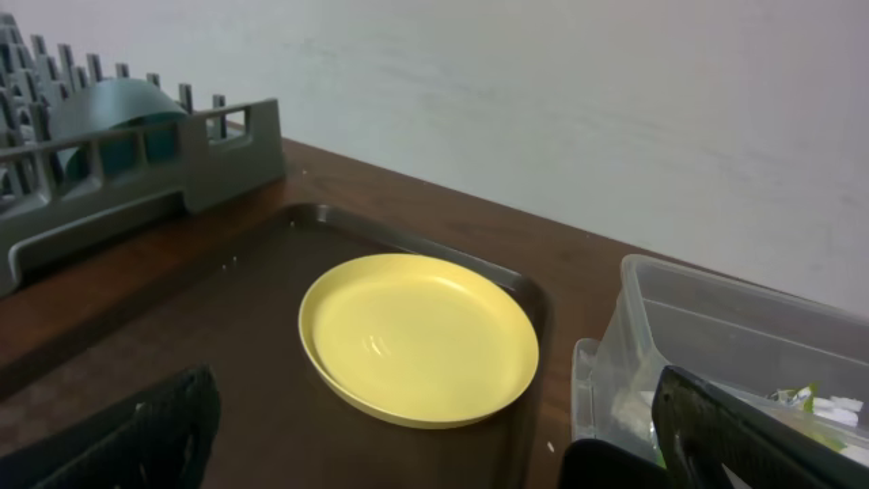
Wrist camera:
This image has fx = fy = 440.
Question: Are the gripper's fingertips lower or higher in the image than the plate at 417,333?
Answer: Lower.

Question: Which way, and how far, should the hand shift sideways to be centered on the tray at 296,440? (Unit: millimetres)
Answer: 80 millimetres left.

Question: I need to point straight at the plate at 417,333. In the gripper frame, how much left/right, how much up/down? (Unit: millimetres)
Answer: 12 millimetres left, 144 millimetres down.

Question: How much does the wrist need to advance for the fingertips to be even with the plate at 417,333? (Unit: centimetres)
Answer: About 22.2 centimetres.

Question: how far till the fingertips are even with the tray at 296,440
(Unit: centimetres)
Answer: About 11.5 centimetres.

